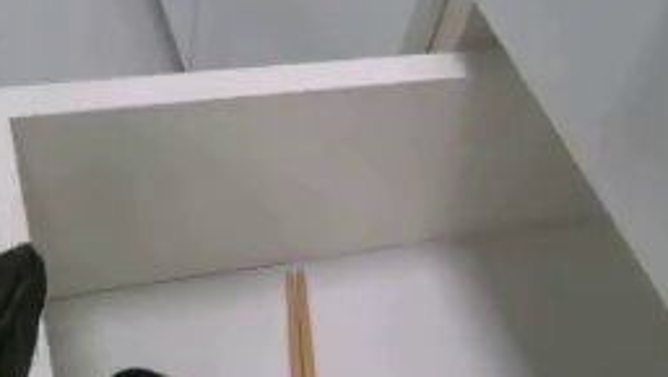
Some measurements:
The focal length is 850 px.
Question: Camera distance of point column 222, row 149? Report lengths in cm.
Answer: roughly 40.5 centimeters

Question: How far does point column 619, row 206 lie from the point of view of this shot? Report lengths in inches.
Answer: roughly 12.6 inches

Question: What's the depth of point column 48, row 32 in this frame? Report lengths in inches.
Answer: roughly 42.5 inches

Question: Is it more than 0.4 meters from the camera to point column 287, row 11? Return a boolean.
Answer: true

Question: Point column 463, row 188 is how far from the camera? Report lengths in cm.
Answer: roughly 48.4 centimeters

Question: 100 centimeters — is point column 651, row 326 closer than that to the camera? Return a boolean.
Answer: true

